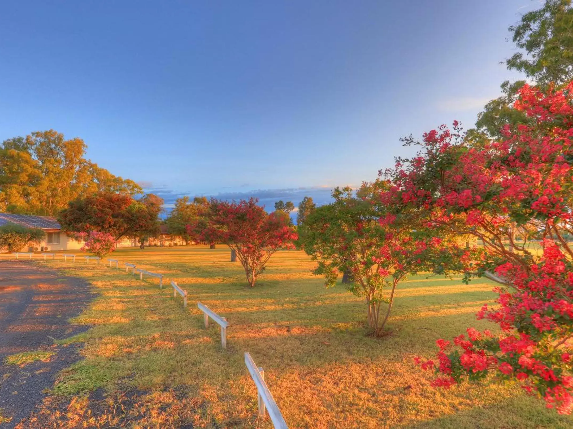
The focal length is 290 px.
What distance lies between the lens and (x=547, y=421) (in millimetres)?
4003

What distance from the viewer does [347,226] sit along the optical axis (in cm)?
756

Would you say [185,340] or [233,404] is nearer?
[233,404]

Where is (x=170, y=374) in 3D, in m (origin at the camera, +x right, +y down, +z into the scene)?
(-1.97, 2.71, 4.90)

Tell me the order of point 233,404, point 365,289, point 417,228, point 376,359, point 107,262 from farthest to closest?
point 107,262 → point 365,289 → point 376,359 → point 417,228 → point 233,404

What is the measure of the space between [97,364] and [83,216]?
2986 centimetres

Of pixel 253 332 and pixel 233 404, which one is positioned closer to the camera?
pixel 233 404

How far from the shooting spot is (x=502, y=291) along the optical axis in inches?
122

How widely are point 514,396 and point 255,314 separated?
6.20 meters

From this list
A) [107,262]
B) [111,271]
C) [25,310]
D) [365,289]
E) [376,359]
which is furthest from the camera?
[107,262]

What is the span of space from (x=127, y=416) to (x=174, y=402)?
587 millimetres

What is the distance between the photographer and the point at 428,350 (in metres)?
6.35

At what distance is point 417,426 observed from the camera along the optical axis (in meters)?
3.87

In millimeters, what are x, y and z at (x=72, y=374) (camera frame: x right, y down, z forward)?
(-3557, 2661, 4808)

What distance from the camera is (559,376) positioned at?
7.76 ft

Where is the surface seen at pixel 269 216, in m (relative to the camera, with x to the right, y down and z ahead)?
(-0.78, 0.11, 13.67)

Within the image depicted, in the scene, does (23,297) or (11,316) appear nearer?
(11,316)

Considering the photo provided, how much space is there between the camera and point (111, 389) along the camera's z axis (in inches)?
173

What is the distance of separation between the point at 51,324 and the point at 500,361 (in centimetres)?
926

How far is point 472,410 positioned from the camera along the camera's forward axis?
13.9 feet

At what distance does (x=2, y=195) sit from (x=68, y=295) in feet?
126

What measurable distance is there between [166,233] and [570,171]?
5384 centimetres

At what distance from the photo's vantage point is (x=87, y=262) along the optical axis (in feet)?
70.6
